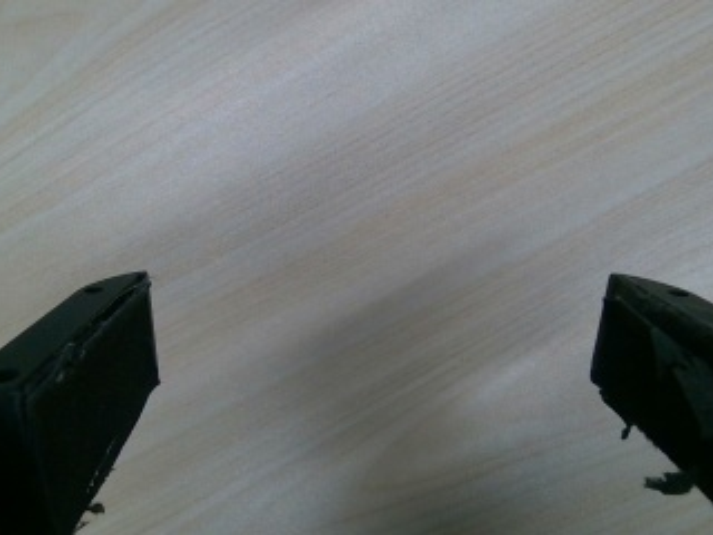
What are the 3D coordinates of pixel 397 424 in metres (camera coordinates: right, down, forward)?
(0.012, 0.046, 0.141)

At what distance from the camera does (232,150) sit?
14.5 centimetres

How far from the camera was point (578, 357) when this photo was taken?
140 mm

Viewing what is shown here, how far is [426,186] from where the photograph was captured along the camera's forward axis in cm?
14.3

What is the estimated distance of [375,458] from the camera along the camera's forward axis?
141 millimetres

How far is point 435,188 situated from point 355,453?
0.081m

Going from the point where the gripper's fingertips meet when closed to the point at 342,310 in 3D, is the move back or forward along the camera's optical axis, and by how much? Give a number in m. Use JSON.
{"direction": "forward", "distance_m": 0.029}

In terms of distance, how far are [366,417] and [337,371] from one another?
0.016m

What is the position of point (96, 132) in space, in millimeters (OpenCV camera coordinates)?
(-81, -42, 146)

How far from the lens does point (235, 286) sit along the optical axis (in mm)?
144

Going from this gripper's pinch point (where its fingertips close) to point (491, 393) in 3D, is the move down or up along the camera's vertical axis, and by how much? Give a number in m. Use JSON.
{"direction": "down", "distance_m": 0.029}

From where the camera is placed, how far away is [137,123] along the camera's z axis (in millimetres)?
146

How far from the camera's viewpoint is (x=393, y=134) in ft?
0.471

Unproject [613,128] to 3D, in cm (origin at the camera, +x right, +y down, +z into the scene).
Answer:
(7.3, -4.0, 14.1)

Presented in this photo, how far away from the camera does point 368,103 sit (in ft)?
0.472

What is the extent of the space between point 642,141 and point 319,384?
11.6cm

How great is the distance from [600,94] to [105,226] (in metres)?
0.152

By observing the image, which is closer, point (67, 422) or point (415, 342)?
point (67, 422)

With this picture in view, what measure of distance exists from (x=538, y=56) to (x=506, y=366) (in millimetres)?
90

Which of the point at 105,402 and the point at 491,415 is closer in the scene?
the point at 105,402

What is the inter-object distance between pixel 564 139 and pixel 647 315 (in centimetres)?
7.7

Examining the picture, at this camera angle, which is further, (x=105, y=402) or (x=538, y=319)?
(x=538, y=319)

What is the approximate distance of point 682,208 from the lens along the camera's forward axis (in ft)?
0.460

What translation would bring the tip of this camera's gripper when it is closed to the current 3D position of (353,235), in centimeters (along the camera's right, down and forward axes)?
(-0.4, -1.7, 2.9)

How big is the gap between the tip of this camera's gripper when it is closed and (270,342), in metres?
0.044
